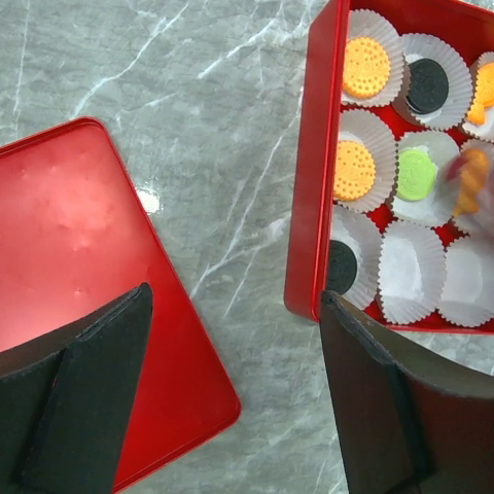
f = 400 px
Prompt: Tell me the name of whichever is farther from the gripper's fingertips, the red lid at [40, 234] or the box at [472, 30].
Response: the box

Prompt: Is the end effector offset to the left relative to the black disc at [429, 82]? Reply YES or NO.
Response: YES

Prompt: Down or up in the picture: which way must the black disc go to end up at the red lid?
Response: down

Prompt: Would a 10 centimeters advance along the gripper axis move the fingertips beyond the level of the black disc? Reply YES or NO.
Response: NO

